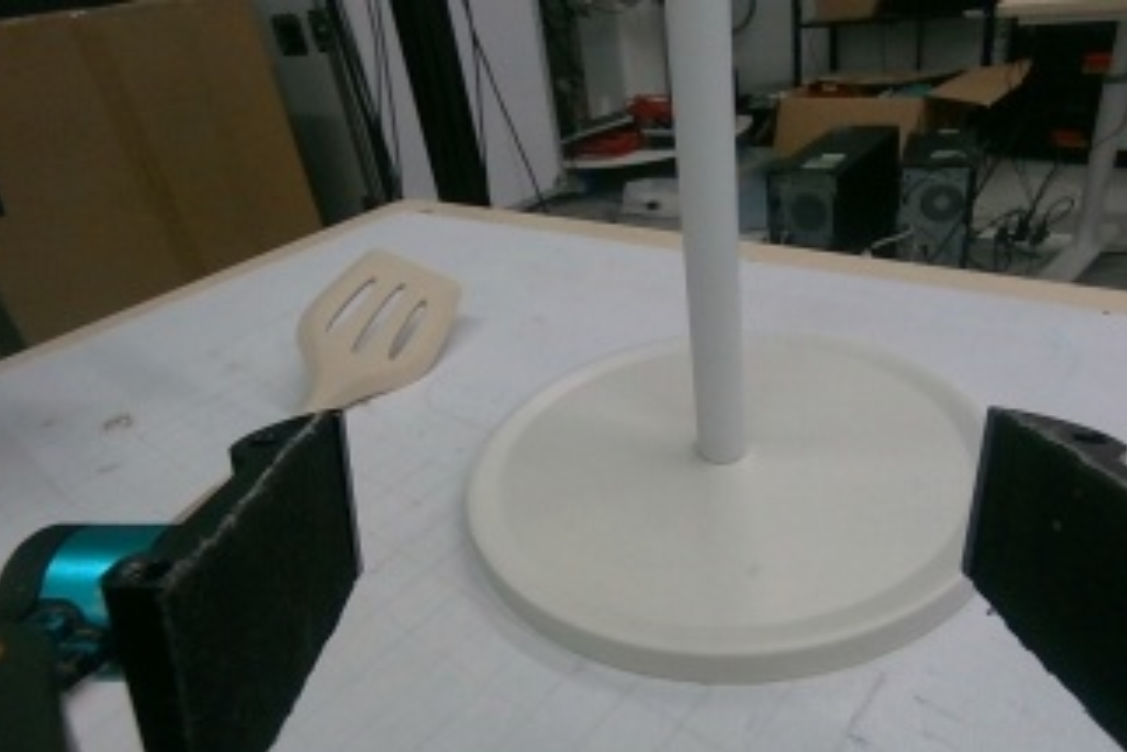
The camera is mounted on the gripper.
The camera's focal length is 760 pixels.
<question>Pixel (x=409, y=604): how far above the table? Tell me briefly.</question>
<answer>Its height is 0.0 cm.</answer>
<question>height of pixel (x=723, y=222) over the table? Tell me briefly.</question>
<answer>It's 10.8 cm up.</answer>
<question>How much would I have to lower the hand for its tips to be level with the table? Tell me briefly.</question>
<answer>The tips are 12.5 cm up.</answer>
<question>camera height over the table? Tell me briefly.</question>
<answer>It's 19.0 cm up.</answer>
